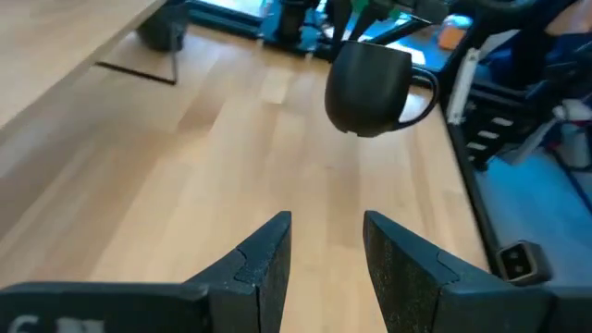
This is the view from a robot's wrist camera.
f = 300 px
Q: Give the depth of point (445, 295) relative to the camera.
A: 0.057 meters
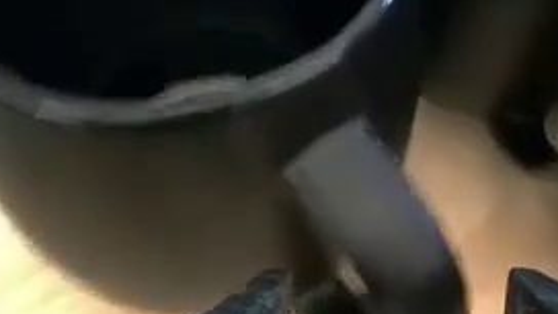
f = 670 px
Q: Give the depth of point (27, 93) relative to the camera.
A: 0.101 meters
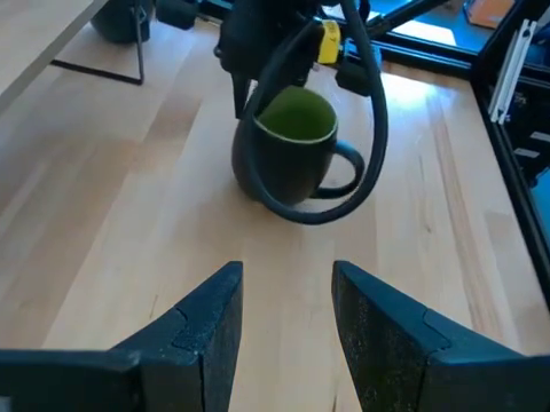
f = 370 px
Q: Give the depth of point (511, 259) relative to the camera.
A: 0.435 meters
